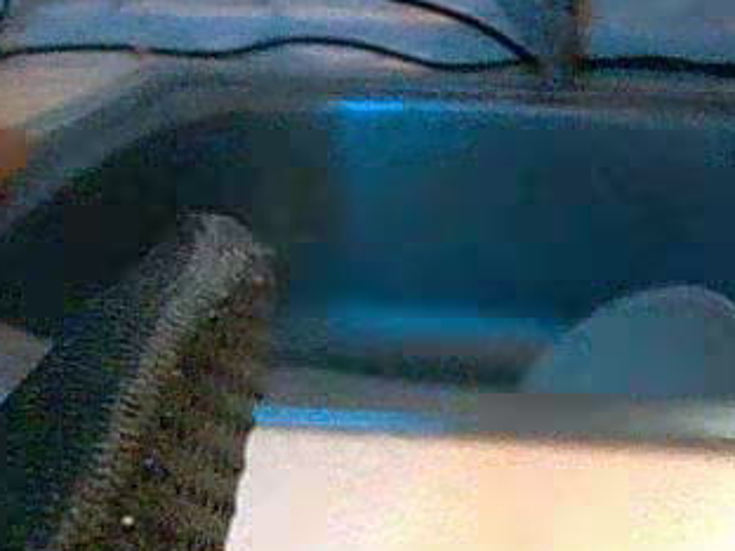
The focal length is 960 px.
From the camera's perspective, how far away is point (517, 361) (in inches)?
23.79

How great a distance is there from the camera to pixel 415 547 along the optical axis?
0.672 feet

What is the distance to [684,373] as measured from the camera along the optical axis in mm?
483

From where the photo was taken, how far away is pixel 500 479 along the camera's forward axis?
0.734 feet

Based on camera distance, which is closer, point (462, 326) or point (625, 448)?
point (625, 448)

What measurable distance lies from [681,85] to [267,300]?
0.566 meters

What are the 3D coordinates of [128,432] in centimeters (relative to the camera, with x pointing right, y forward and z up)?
(-1.7, 7.0, -1.1)

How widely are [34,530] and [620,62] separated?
63.1cm

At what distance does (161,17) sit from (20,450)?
25.98 inches

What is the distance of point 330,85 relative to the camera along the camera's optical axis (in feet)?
2.013

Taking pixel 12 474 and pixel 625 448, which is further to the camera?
pixel 625 448

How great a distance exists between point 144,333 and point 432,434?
0.554 ft

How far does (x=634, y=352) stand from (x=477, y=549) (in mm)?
330

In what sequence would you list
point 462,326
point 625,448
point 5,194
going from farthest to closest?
1. point 462,326
2. point 5,194
3. point 625,448

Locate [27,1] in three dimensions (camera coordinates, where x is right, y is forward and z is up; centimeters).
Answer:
(-24.5, 69.9, 20.0)

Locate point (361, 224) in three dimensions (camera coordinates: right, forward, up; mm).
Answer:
(-4, 612, 33)

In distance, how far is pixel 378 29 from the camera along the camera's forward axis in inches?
25.93

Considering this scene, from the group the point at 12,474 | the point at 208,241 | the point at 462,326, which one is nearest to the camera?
the point at 12,474

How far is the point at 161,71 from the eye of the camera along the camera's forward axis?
2.101 feet

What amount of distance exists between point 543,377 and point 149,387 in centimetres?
48.2

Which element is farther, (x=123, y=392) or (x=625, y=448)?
(x=625, y=448)

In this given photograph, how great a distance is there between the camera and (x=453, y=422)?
0.803 ft

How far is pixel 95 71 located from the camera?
0.645 m
